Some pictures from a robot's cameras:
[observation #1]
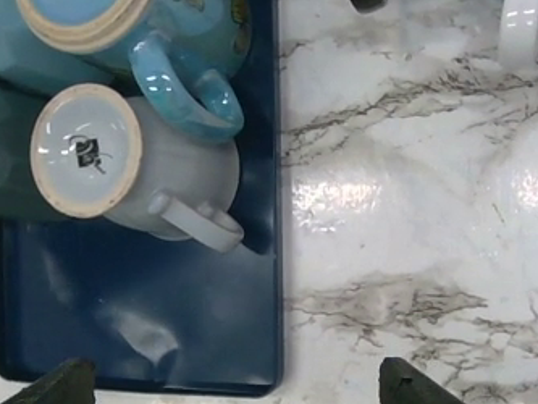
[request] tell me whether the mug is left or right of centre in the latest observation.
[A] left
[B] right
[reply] A
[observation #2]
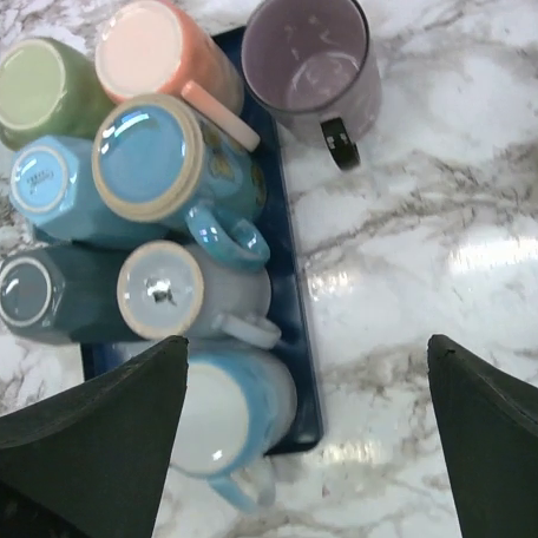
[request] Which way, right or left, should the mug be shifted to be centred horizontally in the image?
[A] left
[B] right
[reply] B
